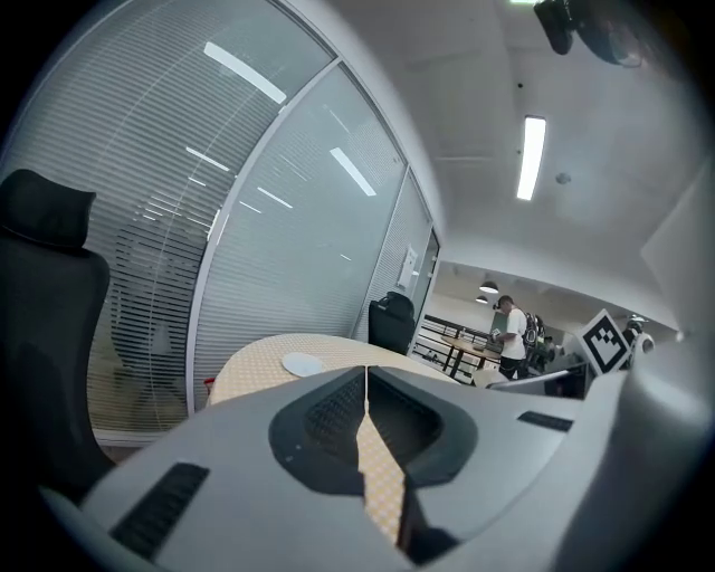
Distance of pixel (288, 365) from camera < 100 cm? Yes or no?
Yes.

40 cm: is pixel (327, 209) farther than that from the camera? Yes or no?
Yes.

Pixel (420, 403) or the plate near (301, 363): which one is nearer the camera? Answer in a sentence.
Measured from the camera, the closer of pixel (420, 403) and the plate near (301, 363) is pixel (420, 403).

